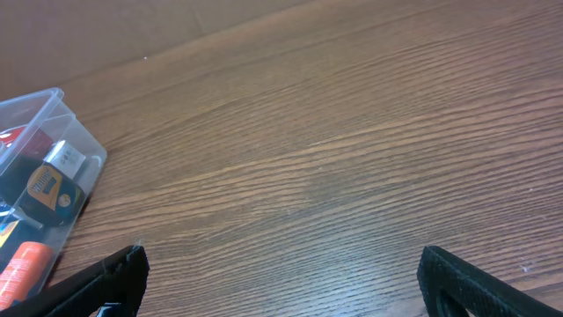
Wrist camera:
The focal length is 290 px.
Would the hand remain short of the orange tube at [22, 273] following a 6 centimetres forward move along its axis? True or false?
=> true
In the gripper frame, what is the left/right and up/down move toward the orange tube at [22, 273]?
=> 23.4 centimetres left and 13.2 centimetres down
